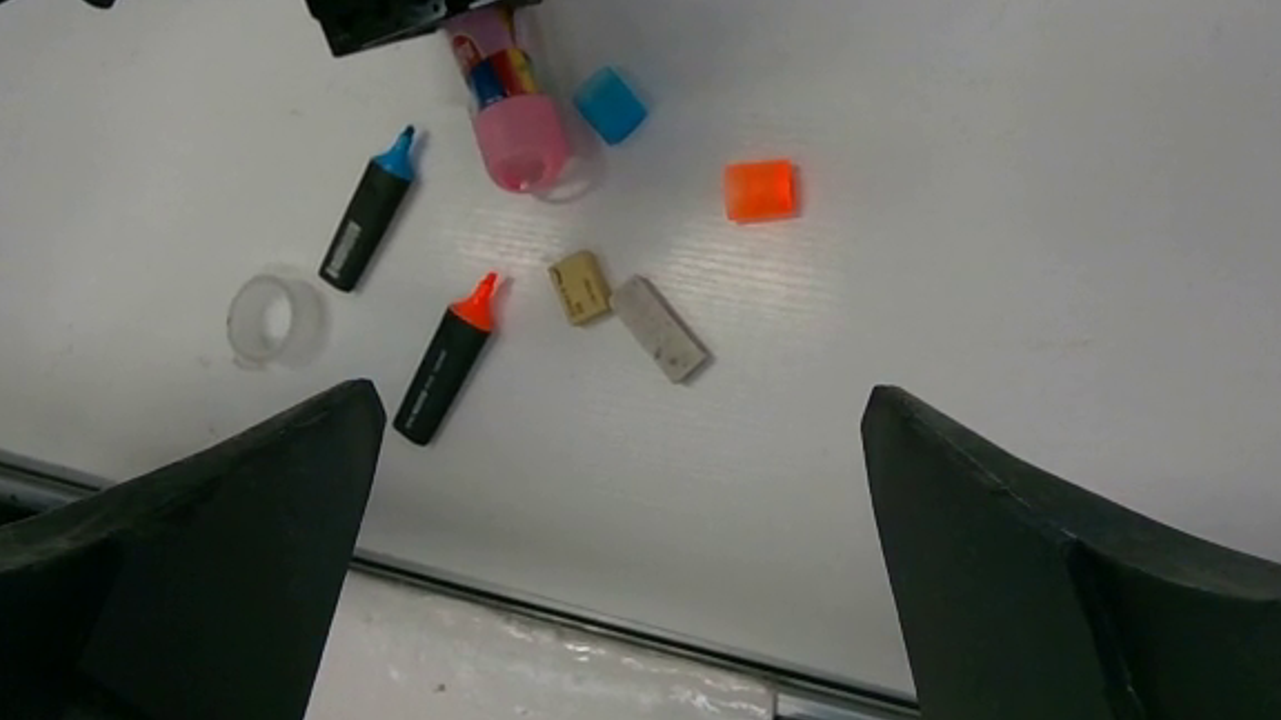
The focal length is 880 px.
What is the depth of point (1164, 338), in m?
0.354
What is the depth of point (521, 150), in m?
0.418
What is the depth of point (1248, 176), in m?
0.348
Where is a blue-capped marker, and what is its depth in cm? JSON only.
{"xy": [388, 181], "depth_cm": 47.0}
